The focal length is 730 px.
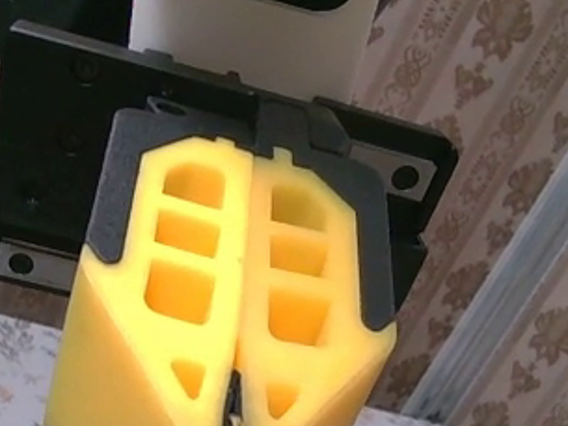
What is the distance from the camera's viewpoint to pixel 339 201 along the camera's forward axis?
0.438ft

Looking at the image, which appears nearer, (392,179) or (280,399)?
(280,399)

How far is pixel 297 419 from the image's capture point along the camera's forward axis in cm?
9.8

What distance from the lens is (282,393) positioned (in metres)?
0.10

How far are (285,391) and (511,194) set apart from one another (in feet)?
2.74

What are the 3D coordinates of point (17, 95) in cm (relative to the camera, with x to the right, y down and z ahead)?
(-5.4, -2.4, 14.5)

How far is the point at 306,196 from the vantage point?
132mm

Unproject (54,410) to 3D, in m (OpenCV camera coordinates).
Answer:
(-0.036, 0.031, 0.110)

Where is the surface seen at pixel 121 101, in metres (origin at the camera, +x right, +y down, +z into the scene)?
(-0.033, -0.023, 0.148)

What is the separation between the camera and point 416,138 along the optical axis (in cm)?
17.3

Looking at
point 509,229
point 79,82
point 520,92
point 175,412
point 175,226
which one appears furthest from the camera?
point 509,229

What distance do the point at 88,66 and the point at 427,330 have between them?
2.762 ft

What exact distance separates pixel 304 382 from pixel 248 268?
21mm

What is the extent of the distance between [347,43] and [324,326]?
0.07 metres

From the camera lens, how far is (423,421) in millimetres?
886

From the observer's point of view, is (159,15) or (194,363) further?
(159,15)

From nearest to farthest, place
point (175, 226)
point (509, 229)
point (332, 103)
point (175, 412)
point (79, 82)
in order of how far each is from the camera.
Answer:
1. point (175, 412)
2. point (175, 226)
3. point (79, 82)
4. point (332, 103)
5. point (509, 229)

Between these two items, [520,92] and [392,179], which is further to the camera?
[520,92]

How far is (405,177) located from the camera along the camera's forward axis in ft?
0.57

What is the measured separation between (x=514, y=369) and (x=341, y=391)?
33.74 inches

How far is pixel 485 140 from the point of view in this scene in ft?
2.81

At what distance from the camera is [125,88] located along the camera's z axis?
0.15 meters

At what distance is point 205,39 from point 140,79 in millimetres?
20
